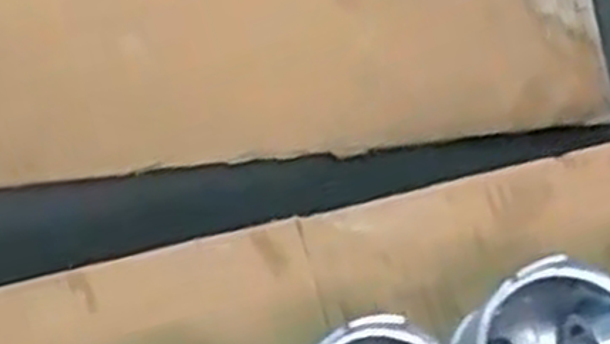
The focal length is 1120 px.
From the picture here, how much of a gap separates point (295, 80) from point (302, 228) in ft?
0.877

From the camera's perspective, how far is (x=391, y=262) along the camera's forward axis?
55.2 centimetres

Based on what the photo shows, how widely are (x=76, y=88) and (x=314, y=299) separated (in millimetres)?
333

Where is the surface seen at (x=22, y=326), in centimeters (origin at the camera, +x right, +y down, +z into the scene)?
(-13.7, 7.4, 53.1)

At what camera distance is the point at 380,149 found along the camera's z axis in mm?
799

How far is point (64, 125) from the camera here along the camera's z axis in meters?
0.795

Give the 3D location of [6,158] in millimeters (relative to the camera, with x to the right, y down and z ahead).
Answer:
(-210, -10, 778)

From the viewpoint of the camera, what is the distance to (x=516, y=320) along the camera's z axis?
0.525m

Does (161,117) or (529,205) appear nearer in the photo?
(529,205)

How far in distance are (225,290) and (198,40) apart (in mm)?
313

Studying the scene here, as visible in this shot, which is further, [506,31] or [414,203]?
[506,31]

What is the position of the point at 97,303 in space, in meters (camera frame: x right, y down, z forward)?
(-0.101, 0.064, 0.537)

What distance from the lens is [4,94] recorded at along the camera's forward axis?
0.802 meters

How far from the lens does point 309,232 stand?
21.79 inches

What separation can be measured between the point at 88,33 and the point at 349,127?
0.201 metres

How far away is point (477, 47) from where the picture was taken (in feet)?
2.687

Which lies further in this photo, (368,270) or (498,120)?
(498,120)

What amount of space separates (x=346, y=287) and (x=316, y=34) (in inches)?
12.11

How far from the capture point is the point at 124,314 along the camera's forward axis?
0.538 m

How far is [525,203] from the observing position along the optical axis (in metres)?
0.567

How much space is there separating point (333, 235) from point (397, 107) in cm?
26.1
